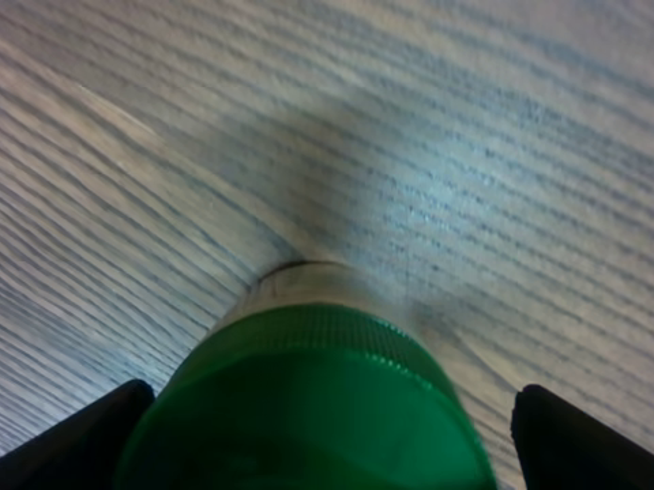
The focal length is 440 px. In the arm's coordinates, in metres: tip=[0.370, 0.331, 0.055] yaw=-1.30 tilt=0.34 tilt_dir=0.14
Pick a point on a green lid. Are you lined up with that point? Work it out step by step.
Green lid: pixel (308, 402)
Spot straight below the gripper: (338, 405)
Error right in the picture ≈ -0.006 m
Error up in the picture ≈ 0.012 m
Picture right, in the arm's axes = (cos(yaw), sin(yaw)) = (cos(-1.30), sin(-1.30)) = (0.267, -0.964)
Picture up, in the arm's axes = (-sin(yaw), cos(yaw)) = (0.964, 0.267)
Move = error right × picture right + error up × picture up = -0.006 × (0.267, -0.964) + 0.012 × (0.964, 0.267) = (0.010, 0.009) m
Target = tip + move = (0.370, 0.331) + (0.010, 0.009) = (0.380, 0.340) m
Distance to move = √(0.010² + 0.009²) = 0.013 m
Lined up (within 0.02 m)? 0.013 < 0.02, so yes
